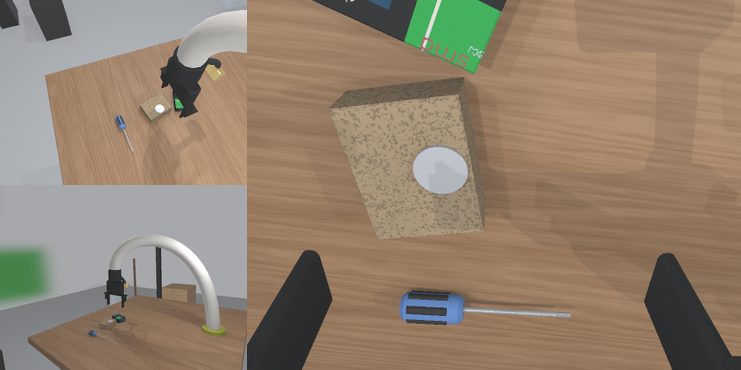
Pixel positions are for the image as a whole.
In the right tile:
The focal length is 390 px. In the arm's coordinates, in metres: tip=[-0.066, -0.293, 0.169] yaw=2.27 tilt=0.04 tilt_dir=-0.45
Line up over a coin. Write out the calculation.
Coin: pixel (440, 170)
Going straight down, the gripper lands at: (498, 117)
Offset right in the image ≈ -0.026 m
Offset up in the image ≈ -0.015 m
Image right, in the arm's axes = (cos(yaw), sin(yaw)) = (cos(2.27), sin(2.27)) = (-0.644, 0.765)
Image up, in the arm's axes = (-sin(yaw), cos(yaw)) = (-0.765, -0.644)
Move = offset right × image right + offset up × image up = -0.026 × (-0.644, 0.765) + (-0.015) × (-0.765, -0.644) = (0.028, -0.010) m
Goal = tip + move = (-0.066, -0.293) + (0.028, -0.010) = (-0.038, -0.303) m
Distance to move = √(0.028² + (-0.010)²) = 0.030 m
Already lined up (within 0.02 m)? 0.030 ≥ 0.02, so no
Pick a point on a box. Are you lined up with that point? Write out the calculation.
Box: pixel (393, 147)
Going straight down, the gripper lands at: (498, 117)
Offset right in the image ≈ -0.046 m
Offset up in the image ≈ -0.005 m
Image right, in the arm's axes = (cos(yaw), sin(yaw)) = (cos(2.27), sin(2.27)) = (-0.644, 0.765)
Image up, in the arm's axes = (-sin(yaw), cos(yaw)) = (-0.765, -0.644)
Move = offset right × image right + offset up × image up = -0.046 × (-0.644, 0.765) + (-0.005) × (-0.765, -0.644) = (0.033, -0.032) m
Goal = tip + move = (-0.066, -0.293) + (0.033, -0.032) = (-0.033, -0.325) m
Distance to move = √(0.033² + (-0.032)²) = 0.046 m
Lined up (within 0.02 m)? 0.046 ≥ 0.02, so no
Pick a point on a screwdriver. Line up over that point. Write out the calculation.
Screwdriver: pixel (450, 308)
Going straight down, the gripper lands at: (498, 117)
Offset right in the image ≈ -0.028 m
Offset up in the image ≈ -0.124 m
Image right, in the arm's axes = (cos(yaw), sin(yaw)) = (cos(2.27), sin(2.27)) = (-0.644, 0.765)
Image up, in the arm's axes = (-sin(yaw), cos(yaw)) = (-0.765, -0.644)
Move = offset right × image right + offset up × image up = -0.028 × (-0.644, 0.765) + (-0.124) × (-0.765, -0.644) = (0.113, 0.058) m
Goal = tip + move = (-0.066, -0.293) + (0.113, 0.058) = (0.047, -0.235) m
Distance to move = √(0.113² + 0.058²) = 0.127 m
Already lined up (within 0.02 m)? 0.127 ≥ 0.02, so no
